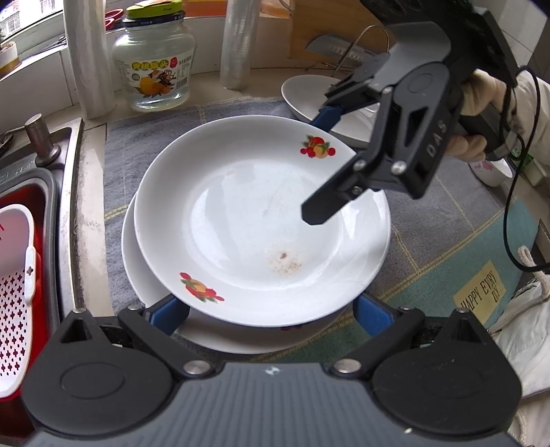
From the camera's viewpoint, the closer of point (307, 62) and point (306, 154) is point (306, 154).
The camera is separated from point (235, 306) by 5 inches.
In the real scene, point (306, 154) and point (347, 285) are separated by 5 inches, point to point.
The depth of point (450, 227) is 11 inches.
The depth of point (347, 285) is 6 inches.
